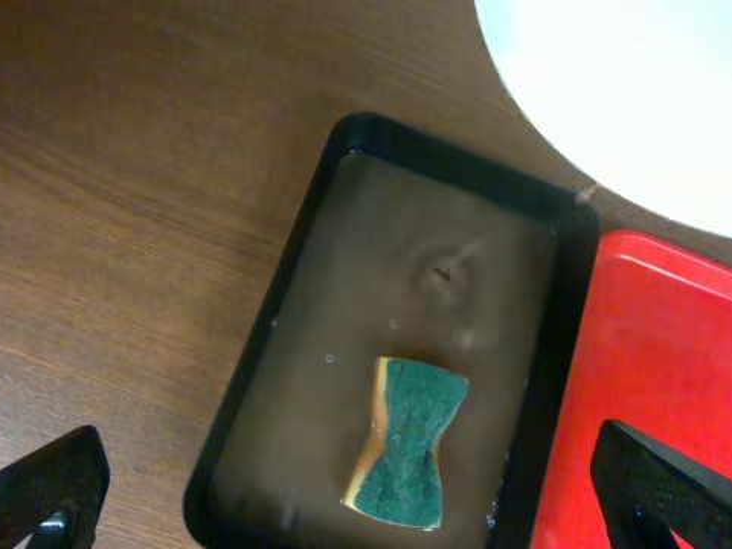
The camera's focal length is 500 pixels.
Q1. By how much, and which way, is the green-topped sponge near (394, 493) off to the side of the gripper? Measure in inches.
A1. Right 0.9 inches.

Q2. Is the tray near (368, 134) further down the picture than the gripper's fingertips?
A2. No.

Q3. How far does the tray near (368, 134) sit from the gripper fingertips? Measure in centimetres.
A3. Roughly 28.0 centimetres.

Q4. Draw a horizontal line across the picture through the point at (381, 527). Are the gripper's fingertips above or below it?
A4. Above.

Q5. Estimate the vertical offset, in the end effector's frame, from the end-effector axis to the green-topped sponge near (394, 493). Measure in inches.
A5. Down 6.4 inches.

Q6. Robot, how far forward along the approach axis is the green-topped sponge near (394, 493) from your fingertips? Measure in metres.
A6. Roughly 0.127 metres.

